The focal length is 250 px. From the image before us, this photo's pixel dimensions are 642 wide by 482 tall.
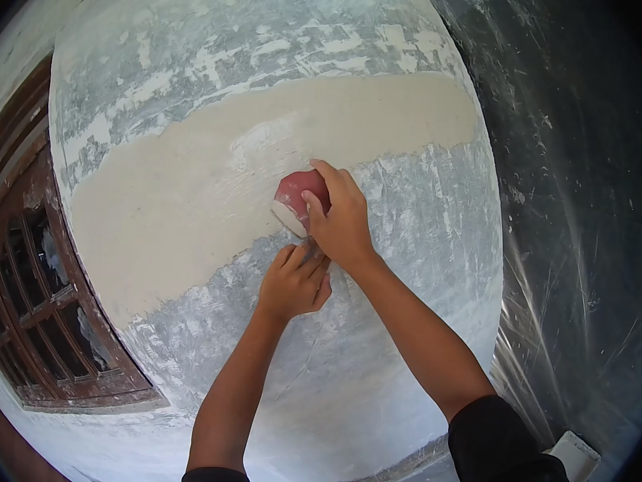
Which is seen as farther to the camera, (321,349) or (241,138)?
(321,349)

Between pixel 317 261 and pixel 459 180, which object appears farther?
pixel 459 180

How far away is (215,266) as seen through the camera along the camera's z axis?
0.362 meters

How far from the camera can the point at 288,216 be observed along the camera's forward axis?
0.358 meters

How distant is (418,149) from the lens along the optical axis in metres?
0.407

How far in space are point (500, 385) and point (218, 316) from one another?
1.274 metres

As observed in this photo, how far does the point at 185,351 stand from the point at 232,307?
0.457 feet

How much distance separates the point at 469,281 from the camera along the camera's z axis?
504 mm

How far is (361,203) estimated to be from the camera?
29.6 cm

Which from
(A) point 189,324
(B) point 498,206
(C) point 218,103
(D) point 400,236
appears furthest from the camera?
(B) point 498,206

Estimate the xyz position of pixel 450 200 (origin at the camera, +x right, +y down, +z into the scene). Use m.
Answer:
(0.261, -0.083, 0.445)

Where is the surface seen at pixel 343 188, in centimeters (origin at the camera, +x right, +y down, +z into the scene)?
(2.7, -6.2, 28.7)

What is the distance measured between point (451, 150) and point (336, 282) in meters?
0.349

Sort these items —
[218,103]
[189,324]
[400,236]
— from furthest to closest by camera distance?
1. [400,236]
2. [189,324]
3. [218,103]

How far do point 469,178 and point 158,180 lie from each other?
0.584 metres

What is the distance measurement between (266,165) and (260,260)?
14.7 cm

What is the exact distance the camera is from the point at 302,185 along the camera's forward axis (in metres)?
0.328

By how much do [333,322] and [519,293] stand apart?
24.80 inches

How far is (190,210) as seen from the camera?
13.21 inches

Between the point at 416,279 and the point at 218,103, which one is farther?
the point at 416,279

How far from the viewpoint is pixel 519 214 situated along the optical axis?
489mm

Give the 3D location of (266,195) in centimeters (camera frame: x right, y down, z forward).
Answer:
(-8.2, -6.8, 36.1)

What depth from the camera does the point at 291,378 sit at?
43.7cm
